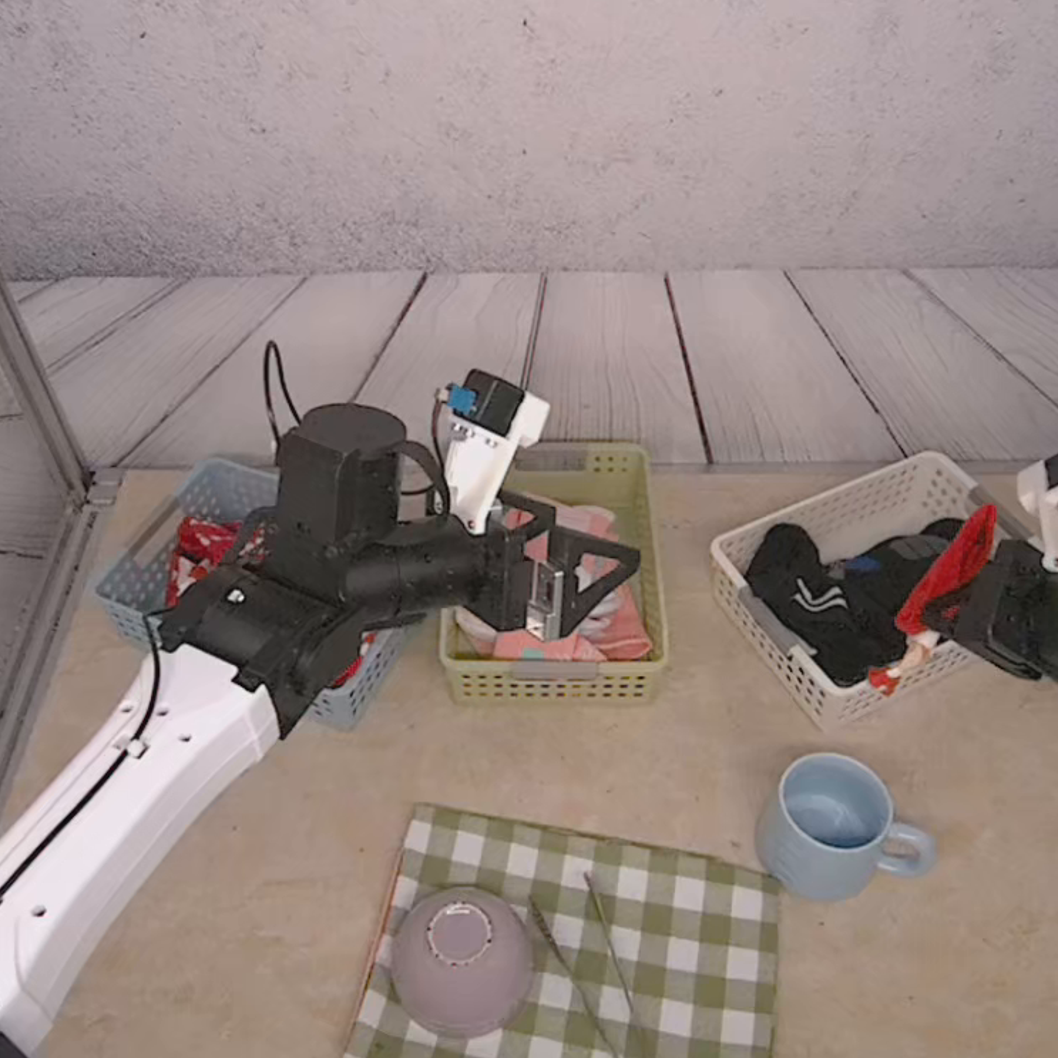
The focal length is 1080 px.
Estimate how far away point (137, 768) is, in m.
0.480
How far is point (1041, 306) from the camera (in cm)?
111.2
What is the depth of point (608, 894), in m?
0.906
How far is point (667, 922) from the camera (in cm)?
88.6
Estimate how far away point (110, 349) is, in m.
1.146
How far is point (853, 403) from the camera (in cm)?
121.1
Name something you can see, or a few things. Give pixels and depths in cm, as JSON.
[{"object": "lilac ceramic bowl", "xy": [462, 957], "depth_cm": 80.7}, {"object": "green white checkered cloth", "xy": [647, 1013], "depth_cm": 84.3}]
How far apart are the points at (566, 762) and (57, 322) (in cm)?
68.9
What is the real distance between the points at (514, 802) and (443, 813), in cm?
6.8
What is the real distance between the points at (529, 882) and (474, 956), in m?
0.117
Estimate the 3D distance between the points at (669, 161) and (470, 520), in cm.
51.9
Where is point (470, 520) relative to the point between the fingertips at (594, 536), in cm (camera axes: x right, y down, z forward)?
-7.8, -0.8, -7.5
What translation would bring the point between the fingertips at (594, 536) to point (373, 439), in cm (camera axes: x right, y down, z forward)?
-12.6, -4.9, -14.8
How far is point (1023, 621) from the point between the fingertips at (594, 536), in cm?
26.6
